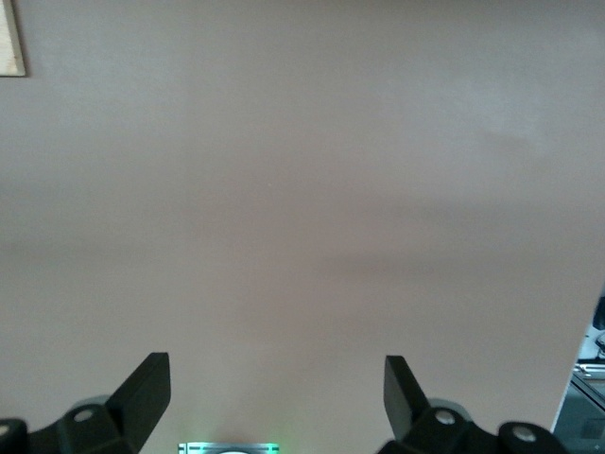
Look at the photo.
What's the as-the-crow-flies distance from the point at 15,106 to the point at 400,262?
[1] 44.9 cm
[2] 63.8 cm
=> 2
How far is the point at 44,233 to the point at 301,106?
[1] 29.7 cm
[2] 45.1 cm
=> 2
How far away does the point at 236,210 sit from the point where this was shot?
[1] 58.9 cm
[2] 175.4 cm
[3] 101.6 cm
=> 1
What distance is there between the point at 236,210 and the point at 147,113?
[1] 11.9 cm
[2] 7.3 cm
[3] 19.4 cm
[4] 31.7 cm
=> 3
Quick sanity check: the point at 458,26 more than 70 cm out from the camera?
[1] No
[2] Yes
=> 1
